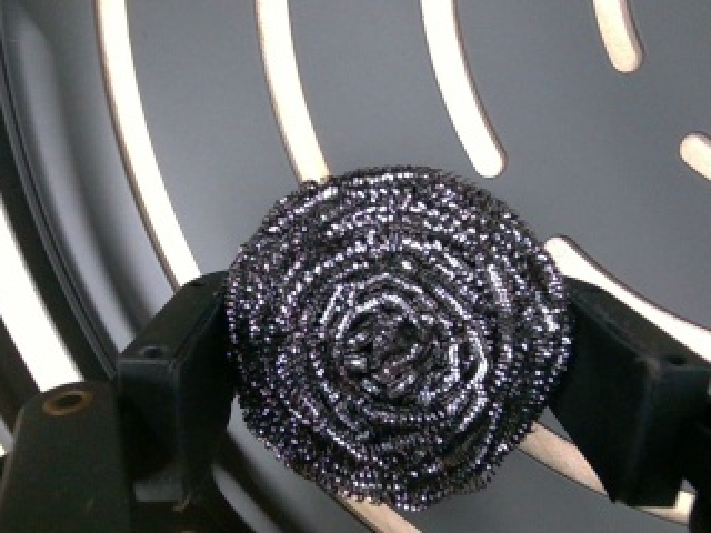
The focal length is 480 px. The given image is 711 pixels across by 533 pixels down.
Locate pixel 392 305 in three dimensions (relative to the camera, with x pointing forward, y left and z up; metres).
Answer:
(0.068, -0.005, -0.005)

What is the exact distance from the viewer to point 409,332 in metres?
0.068

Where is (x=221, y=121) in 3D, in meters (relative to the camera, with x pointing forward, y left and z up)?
(0.120, 0.034, 0.037)

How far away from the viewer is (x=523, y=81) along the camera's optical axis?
12.0 cm

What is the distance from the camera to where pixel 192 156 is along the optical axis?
4.77 inches

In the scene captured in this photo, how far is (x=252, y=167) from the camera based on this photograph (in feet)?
0.398

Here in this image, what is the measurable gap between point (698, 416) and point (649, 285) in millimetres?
65

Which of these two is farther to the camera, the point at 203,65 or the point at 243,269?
the point at 203,65

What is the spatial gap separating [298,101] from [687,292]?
10.8 centimetres

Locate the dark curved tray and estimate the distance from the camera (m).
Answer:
(645, 134), 0.120 m

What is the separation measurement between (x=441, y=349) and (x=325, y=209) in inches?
1.05

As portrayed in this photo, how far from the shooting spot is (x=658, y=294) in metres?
0.123

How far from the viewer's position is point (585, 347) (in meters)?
0.079

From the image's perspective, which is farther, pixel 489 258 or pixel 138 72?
pixel 138 72

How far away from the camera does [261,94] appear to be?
0.393 ft

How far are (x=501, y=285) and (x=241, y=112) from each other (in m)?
0.082

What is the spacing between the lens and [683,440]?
0.220 feet
